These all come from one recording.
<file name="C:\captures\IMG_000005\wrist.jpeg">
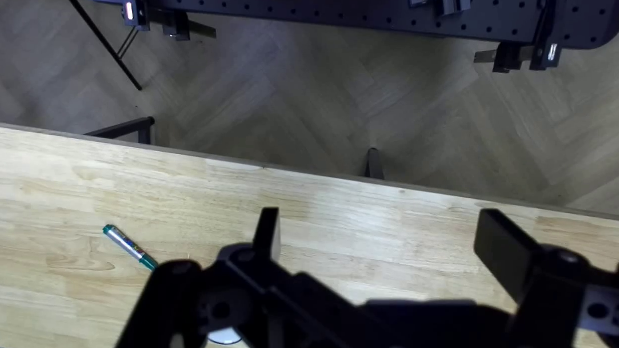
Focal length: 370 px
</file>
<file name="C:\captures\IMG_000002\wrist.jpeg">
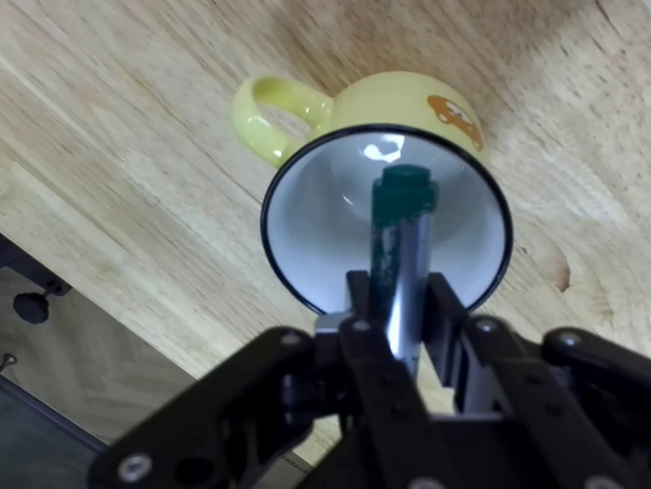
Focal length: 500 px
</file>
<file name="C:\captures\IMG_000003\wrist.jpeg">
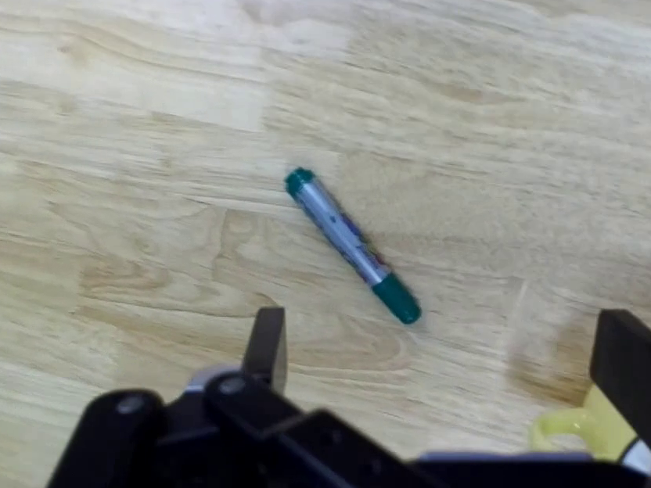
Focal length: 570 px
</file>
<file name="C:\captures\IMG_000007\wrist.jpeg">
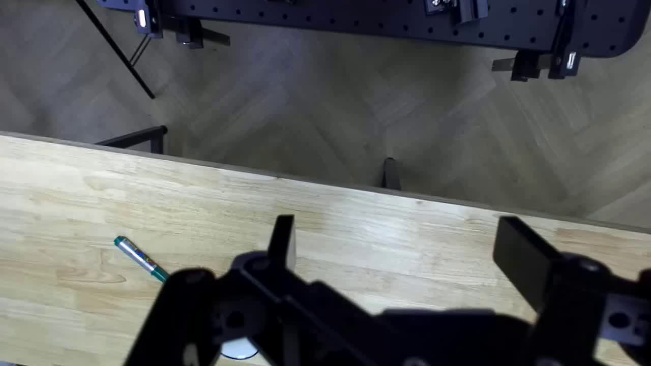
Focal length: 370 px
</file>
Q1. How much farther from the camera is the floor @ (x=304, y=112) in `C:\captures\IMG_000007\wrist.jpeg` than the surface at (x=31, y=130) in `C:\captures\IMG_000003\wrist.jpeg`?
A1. 0.88 meters

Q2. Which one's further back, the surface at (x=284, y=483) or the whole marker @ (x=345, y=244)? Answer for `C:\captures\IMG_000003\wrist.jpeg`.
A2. the whole marker @ (x=345, y=244)

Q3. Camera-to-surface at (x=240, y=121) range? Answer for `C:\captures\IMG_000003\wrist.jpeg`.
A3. 0.36 meters

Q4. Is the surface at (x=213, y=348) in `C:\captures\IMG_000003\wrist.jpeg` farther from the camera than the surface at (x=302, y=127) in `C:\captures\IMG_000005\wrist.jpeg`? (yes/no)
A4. no

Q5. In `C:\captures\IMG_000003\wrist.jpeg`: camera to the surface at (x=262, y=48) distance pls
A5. 0.35 meters

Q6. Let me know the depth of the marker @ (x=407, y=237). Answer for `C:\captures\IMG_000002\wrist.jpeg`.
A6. 0.15 meters

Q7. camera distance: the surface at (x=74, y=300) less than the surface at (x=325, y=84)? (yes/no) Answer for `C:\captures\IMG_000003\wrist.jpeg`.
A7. no

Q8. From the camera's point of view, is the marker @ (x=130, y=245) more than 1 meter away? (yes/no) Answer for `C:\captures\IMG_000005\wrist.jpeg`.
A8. no

